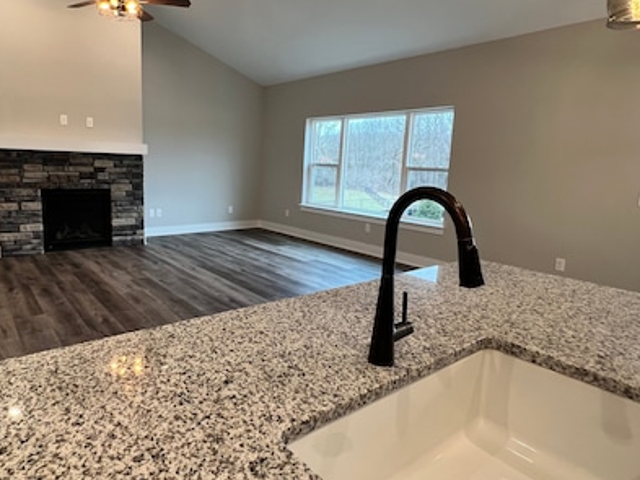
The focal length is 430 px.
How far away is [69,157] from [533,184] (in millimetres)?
5179

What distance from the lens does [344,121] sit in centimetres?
627

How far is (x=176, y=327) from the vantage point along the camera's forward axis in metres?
1.06

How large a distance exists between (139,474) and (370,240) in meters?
5.49

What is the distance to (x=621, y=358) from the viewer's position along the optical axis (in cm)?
109

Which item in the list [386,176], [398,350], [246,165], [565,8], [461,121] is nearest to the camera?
[398,350]

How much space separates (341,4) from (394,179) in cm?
228

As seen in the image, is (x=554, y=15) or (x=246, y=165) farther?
(x=246, y=165)

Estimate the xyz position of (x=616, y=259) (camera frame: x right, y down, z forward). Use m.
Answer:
(2.48, 0.15, 3.99)

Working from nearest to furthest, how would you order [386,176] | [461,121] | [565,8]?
[565,8]
[461,121]
[386,176]

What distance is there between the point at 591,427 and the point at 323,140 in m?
5.99

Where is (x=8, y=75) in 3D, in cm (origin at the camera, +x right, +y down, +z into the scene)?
(-349, -184, 444)

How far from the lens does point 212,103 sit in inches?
262

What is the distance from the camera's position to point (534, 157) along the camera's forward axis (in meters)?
4.37

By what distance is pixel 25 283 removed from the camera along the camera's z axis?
3.88 m

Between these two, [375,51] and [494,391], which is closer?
[494,391]

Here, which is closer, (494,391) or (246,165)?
(494,391)

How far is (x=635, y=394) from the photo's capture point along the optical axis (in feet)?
3.14

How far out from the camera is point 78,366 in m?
0.83

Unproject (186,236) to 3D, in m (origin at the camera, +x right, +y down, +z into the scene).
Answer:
(-2.08, -0.06, 6.46)

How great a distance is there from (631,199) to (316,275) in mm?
2845

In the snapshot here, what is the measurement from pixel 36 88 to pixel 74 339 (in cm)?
343

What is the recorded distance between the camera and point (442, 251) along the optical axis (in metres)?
5.19
